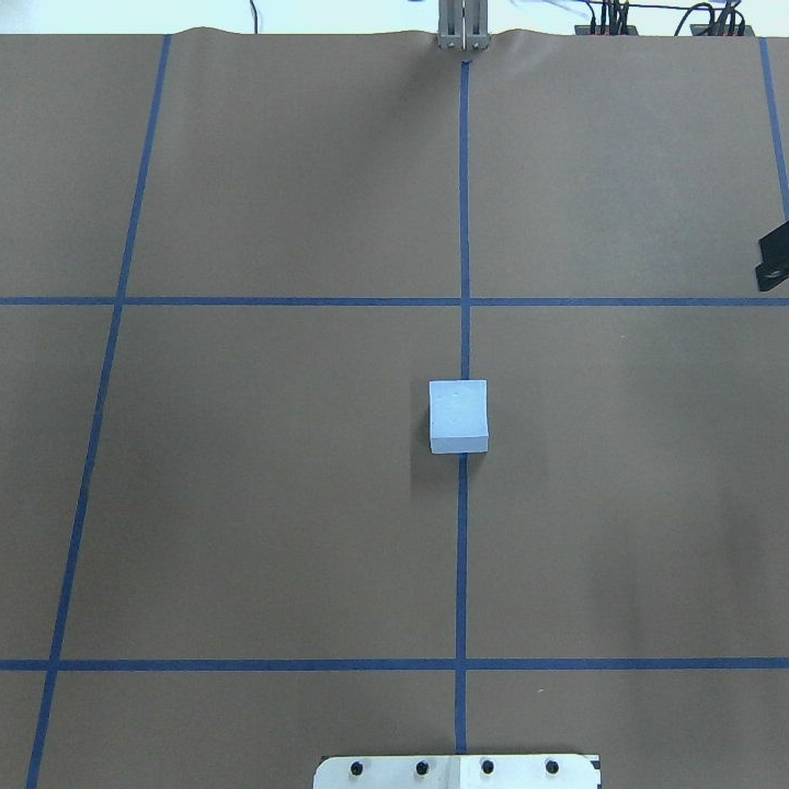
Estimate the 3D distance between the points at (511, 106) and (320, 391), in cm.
45.5
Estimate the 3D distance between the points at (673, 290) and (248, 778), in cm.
68.1
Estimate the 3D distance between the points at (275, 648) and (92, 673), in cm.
17.7
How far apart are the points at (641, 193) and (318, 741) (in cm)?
71.7
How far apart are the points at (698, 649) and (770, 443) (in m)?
0.238
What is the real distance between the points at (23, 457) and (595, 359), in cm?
63.5
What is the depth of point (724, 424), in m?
0.852
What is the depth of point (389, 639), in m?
0.766
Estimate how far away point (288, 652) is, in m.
0.759
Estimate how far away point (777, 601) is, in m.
0.785
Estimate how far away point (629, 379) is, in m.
0.864
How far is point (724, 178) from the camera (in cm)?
96.8
